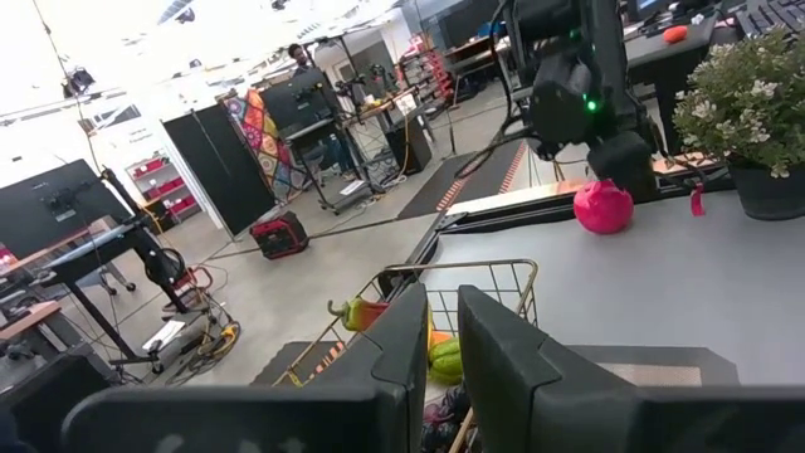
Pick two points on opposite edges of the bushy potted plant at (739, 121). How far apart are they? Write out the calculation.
Physical size ≈ 18.7 cm
Edge pixels: (739, 42), (739, 199)
Apparent size = 199 - 42 = 157 px
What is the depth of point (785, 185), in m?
0.456
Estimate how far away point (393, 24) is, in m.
5.130
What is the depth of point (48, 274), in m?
2.688
